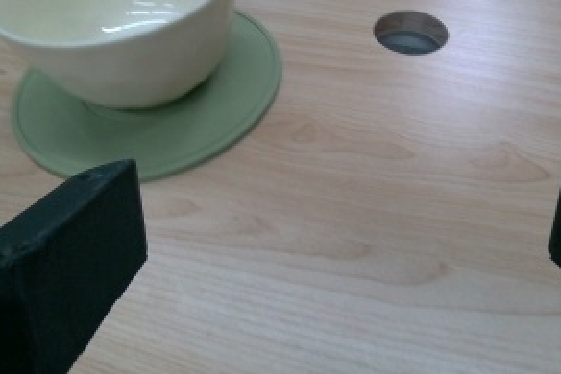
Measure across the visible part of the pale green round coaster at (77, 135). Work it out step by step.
Actual size ~ 14.8 cm
Opposite edges: (22, 145), (281, 71)
Size in pixels = sqrt((281 - 22)**2 + (145 - 71)**2) = 269 px
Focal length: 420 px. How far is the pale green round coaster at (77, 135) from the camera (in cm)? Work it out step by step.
Distance from the camera = focal length * actual size / size in pixels = 420 * 14.8 / 269 = 23.1 cm
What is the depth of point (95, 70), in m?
0.182
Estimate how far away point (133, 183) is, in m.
0.086
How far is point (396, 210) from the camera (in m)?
0.195
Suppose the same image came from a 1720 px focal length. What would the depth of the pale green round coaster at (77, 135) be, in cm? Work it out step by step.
Distance from the camera = focal length * actual size / size in pixels = 1720 * 14.8 / 269 = 94.6 cm
